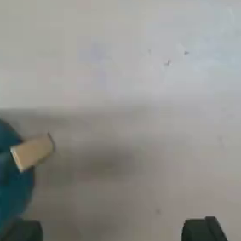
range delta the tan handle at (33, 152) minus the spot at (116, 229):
-9 cm.
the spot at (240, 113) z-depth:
55 cm.
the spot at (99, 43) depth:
56 cm.
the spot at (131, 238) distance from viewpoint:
60 cm.
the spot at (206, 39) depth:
54 cm.
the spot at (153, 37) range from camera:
55 cm.
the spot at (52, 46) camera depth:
57 cm.
